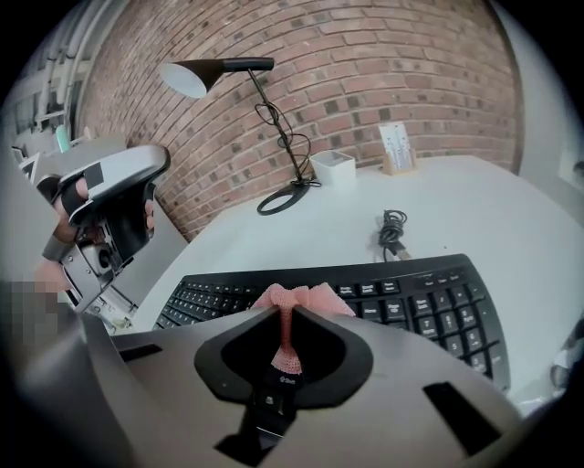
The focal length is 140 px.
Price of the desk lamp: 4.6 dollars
[request] Compare the depth of the surface at (174, 179) and the surface at (406, 271); which is closer to the camera?
[reply] the surface at (406, 271)
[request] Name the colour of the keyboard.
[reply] Black
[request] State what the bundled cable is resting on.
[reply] The white table
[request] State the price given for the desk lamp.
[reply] 4.6 dollars
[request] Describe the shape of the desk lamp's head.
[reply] The lamp's head is cone-shaped.
